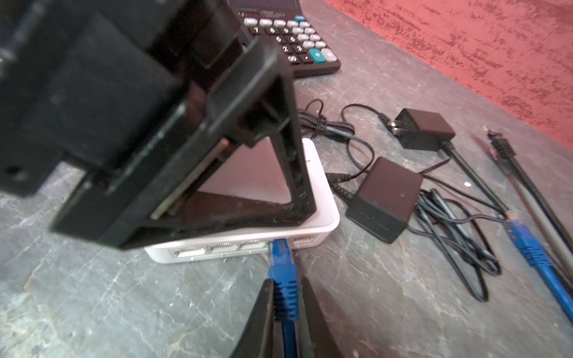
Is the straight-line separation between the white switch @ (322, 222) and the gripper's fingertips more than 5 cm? No
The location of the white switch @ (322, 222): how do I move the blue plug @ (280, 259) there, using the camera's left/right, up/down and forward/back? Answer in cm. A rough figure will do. right 2, up 2, forward 1
